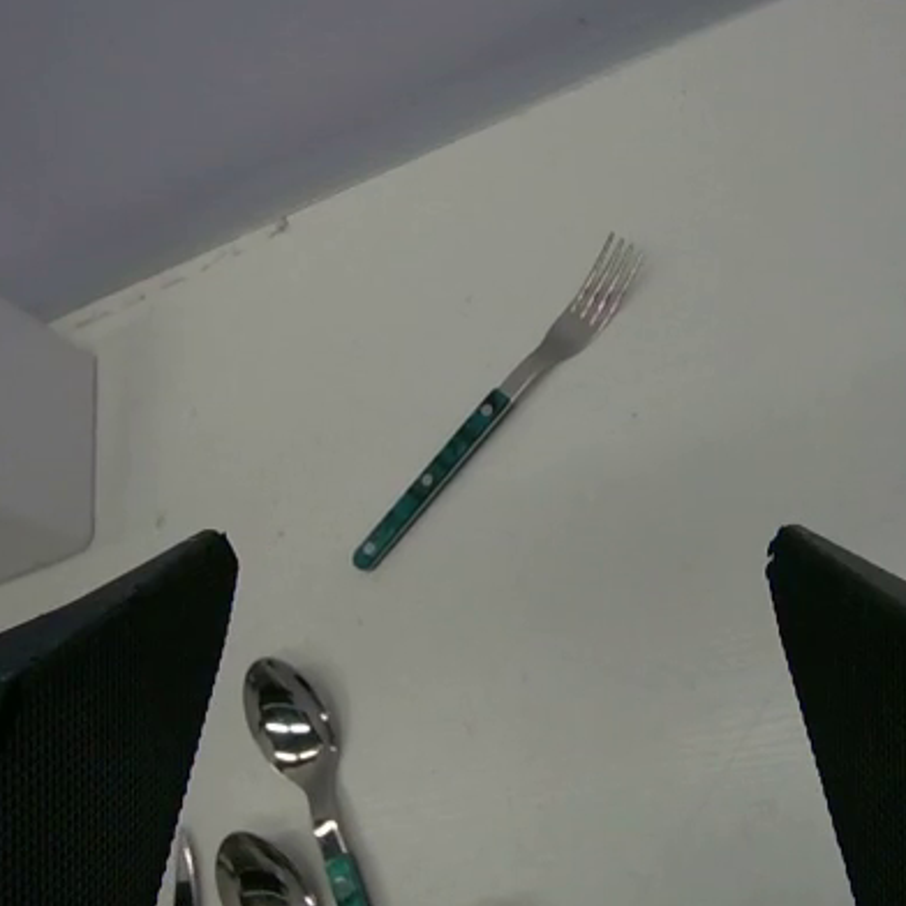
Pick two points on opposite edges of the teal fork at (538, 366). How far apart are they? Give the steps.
Actual span ~ 21.4 cm
Endpoints: (376, 568), (634, 247)
Span in the image = sqrt((634 - 376)**2 + (568 - 247)**2) = 412 px
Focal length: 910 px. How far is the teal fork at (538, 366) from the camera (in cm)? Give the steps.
Distance = focal length * actual span / span in the image = 910 * 21.4 / 412 = 47.3 cm
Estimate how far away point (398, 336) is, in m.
0.518
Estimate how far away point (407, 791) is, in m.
0.415
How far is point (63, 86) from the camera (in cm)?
52.4
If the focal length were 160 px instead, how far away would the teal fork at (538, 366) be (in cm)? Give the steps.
Distance = focal length * actual span / span in the image = 160 * 21.4 / 412 = 8.3 cm
